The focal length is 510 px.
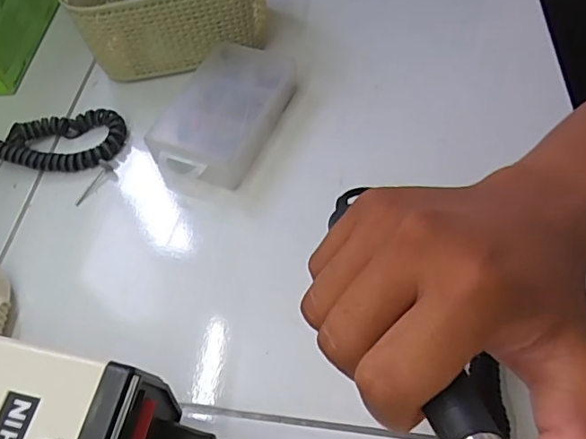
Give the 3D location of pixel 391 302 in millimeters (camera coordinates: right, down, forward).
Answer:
(34, 28, 180)

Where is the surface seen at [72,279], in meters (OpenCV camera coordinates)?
(-0.150, 0.041, 0.337)

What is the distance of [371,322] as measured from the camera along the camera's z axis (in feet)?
0.59

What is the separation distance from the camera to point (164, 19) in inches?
14.94

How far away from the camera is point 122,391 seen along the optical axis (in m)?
0.21

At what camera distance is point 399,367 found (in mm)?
163

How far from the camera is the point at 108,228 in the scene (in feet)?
1.16

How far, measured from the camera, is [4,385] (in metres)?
0.21

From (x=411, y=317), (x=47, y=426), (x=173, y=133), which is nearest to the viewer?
(x=411, y=317)

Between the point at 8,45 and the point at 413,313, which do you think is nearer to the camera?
the point at 413,313

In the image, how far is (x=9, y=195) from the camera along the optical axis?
377 mm

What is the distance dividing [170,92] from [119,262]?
0.619 feet

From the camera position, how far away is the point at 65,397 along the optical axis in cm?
20.8

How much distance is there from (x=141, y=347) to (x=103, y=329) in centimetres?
2.9

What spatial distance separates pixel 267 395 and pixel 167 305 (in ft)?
0.28

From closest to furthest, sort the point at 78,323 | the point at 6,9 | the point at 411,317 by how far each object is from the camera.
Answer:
the point at 411,317 < the point at 78,323 < the point at 6,9

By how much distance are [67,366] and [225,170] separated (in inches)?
6.94

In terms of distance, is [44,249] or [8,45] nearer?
[44,249]

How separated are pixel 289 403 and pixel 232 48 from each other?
0.886 feet

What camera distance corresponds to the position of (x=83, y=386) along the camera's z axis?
21.1cm

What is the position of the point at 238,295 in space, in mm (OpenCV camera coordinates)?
(-35, 47, 318)

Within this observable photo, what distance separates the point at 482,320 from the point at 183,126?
26.5 centimetres

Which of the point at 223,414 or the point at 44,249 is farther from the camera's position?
the point at 44,249
